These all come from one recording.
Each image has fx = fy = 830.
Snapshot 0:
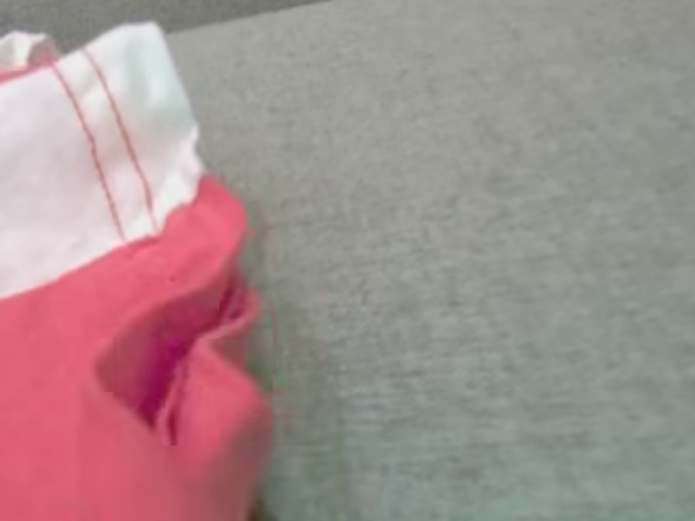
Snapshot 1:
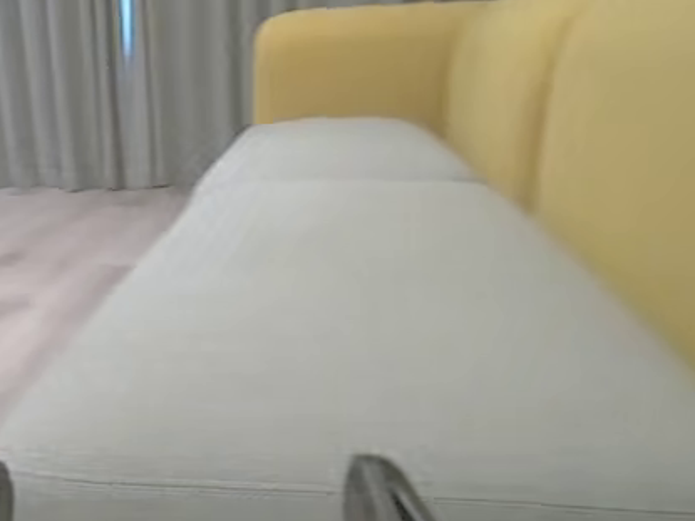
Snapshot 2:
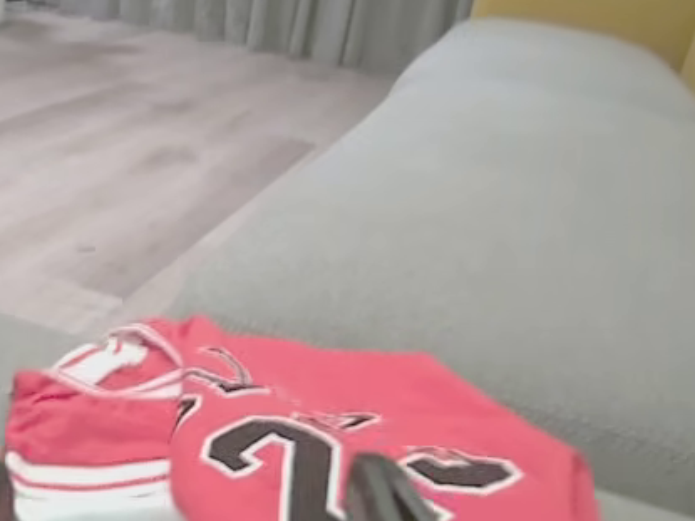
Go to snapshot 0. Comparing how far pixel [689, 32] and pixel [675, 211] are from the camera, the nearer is pixel [675, 211].
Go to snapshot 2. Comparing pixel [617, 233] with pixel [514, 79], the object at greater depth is pixel [514, 79].
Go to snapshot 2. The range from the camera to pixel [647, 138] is 121.8 centimetres.
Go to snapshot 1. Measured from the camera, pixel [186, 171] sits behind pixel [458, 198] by 227.4 centimetres.
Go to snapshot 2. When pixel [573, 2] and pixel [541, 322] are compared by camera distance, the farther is pixel [573, 2].
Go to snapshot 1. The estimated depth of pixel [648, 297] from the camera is 94.0 centimetres.
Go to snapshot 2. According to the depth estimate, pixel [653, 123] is 133.2 centimetres from the camera.
